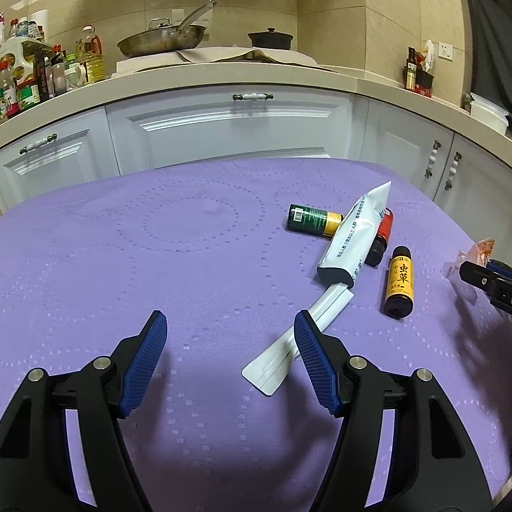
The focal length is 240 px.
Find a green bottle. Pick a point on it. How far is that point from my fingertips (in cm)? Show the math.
Where the fingertips would meet: at (231, 318), depth ~ 13.1 cm
Green bottle: at (313, 220), depth ~ 21.8 cm
Forward = object depth - fingertip depth = 21.8 - 13.1 = 8.7 cm
Right of the fingertips ~ 7.7 cm
Down from the fingertips ~ -6.7 cm
Distance = sqrt(forward**2 + right**2 + down**2) = sqrt(8.7**2 + 7.7**2 + (-6.7)**2) = 13.4 cm
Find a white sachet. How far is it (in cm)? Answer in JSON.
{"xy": [348, 244], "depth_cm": 17.1}
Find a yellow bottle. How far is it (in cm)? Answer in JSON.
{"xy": [398, 282], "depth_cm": 15.4}
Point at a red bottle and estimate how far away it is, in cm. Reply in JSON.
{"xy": [383, 228], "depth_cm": 19.9}
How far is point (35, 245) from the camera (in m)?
0.232
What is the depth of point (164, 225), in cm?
24.6
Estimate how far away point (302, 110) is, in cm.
65.2
